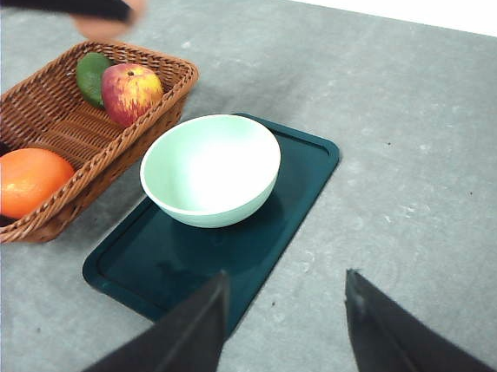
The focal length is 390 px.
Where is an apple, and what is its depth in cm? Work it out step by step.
Position in the image: (130, 86)
Endpoints: (105, 108), (150, 70)
Size in pixels = sqrt((150 - 105)^2 + (108 - 70)^2) = 59 px
Actual size: about 6.8 cm
Distance = focal length * actual size / size in pixels = 390 * 6.8 / 59 = 44.9 cm
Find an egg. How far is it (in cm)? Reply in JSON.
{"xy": [93, 28], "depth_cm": 22.1}
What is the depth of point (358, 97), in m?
0.526
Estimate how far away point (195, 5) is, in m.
0.719
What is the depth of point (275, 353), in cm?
32.0
